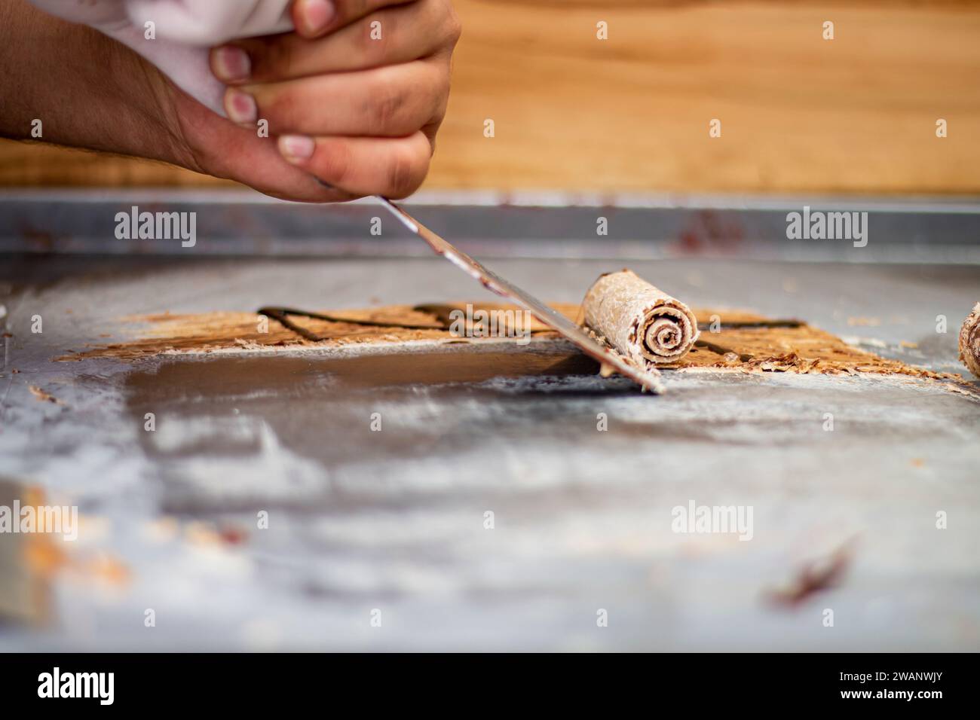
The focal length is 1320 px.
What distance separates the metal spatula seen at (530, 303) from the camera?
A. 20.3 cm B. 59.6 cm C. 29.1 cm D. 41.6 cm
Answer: D
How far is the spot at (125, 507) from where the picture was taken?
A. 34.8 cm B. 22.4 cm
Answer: A
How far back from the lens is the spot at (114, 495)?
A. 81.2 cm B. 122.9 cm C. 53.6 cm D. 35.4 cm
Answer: D
